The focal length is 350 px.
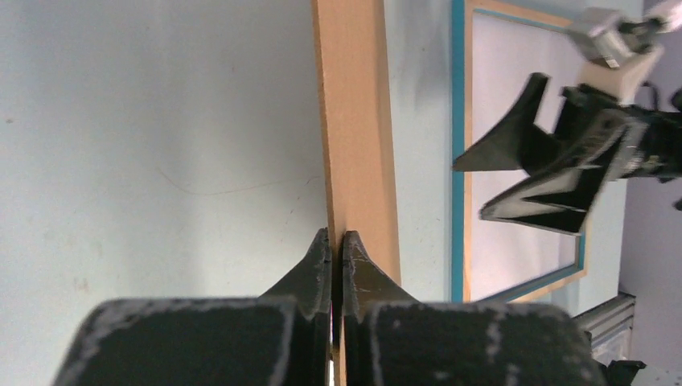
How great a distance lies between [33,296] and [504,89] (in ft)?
1.85

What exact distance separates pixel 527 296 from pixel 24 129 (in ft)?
2.08

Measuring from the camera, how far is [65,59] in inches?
9.75

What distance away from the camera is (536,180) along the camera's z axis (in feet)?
0.90

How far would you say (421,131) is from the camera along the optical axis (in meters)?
0.42

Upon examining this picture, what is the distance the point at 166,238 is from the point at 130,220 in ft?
0.10

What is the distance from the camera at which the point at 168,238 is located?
0.29 meters

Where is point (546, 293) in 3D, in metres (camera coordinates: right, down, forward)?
(0.344, 0.170, 0.582)

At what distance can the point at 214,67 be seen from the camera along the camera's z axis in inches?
11.74

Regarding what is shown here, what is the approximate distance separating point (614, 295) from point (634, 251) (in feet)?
0.42

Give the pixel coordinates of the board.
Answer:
(354, 121)

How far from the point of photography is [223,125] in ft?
1.01

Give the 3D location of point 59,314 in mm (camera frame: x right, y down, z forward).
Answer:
(-218, 92, 262)

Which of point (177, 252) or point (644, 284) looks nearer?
point (177, 252)

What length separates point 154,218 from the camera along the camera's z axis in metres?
0.29

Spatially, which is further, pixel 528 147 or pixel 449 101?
pixel 449 101

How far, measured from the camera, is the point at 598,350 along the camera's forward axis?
0.74 metres
